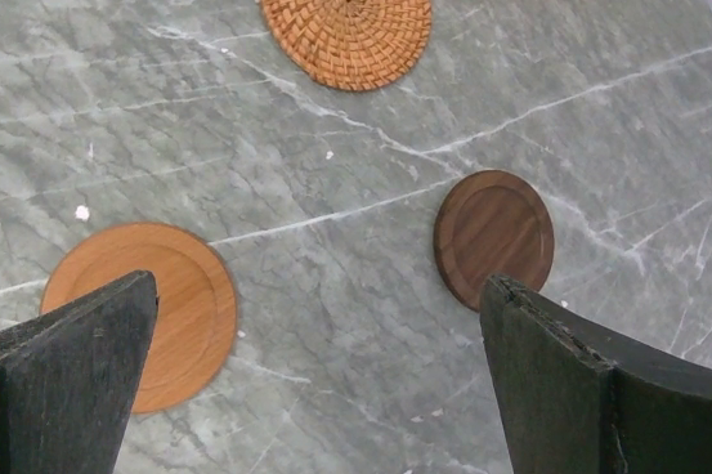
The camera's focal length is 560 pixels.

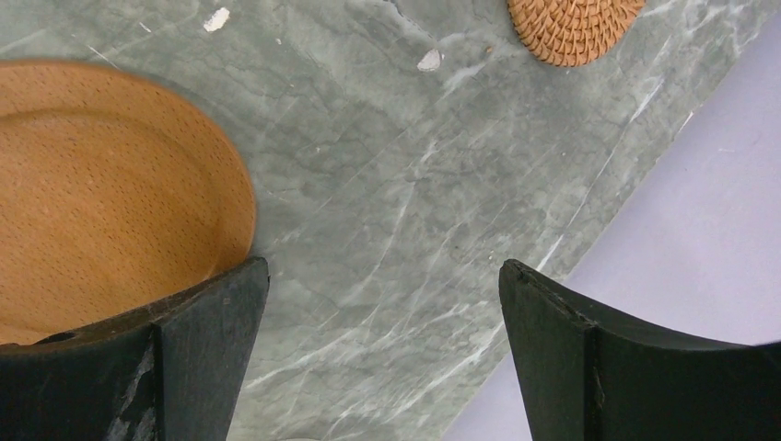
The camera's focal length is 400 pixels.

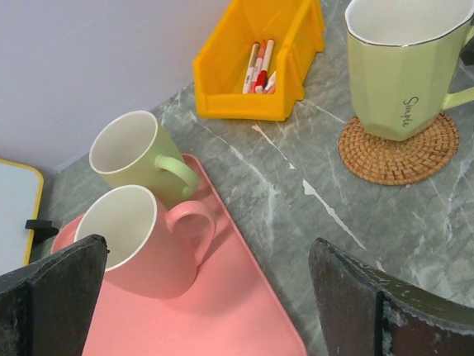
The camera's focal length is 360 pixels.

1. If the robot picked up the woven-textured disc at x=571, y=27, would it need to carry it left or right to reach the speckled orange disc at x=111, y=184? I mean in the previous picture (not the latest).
Left.
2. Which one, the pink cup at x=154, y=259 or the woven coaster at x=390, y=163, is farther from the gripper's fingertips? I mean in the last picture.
The woven coaster.
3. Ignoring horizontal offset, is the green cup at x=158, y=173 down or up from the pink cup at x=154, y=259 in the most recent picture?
Up.
